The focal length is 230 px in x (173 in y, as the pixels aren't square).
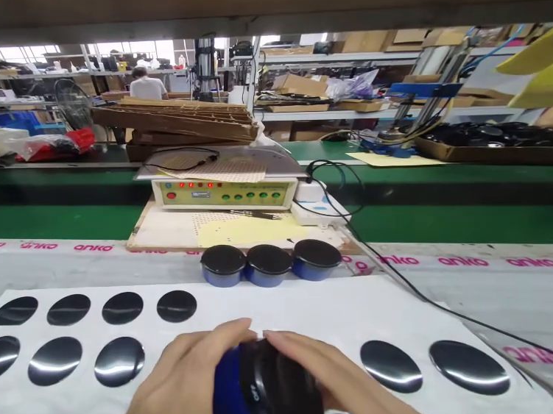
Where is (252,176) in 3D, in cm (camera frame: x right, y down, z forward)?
(-4.1, -6.9, 39.5)

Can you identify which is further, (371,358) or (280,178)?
(280,178)

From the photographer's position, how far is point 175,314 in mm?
267

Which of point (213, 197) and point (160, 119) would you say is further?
point (160, 119)

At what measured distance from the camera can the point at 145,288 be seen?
0.284 m

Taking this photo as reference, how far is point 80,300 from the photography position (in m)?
0.244

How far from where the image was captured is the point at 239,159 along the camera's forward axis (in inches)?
18.58

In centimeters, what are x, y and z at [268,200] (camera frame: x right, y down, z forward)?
(-1.7, -1.7, 45.3)

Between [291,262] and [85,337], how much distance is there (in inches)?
10.73

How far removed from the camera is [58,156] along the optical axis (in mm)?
615

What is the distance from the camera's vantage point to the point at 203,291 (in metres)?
0.302

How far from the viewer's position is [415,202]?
118.1 centimetres

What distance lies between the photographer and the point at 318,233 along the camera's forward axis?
43.9 centimetres

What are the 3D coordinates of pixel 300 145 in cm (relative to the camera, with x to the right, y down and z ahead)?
(21.5, -82.1, 245.7)

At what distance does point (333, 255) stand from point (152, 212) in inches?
12.52

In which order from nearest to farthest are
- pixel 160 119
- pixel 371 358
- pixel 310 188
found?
pixel 371 358 → pixel 310 188 → pixel 160 119

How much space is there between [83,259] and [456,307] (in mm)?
513

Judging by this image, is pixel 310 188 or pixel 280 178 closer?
pixel 280 178

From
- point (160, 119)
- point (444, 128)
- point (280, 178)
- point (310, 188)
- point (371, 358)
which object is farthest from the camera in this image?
point (444, 128)

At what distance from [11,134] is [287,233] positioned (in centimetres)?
112.1

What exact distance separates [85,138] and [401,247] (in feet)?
3.390

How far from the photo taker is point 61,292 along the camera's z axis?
0.245 m

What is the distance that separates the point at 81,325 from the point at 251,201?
13.72 inches
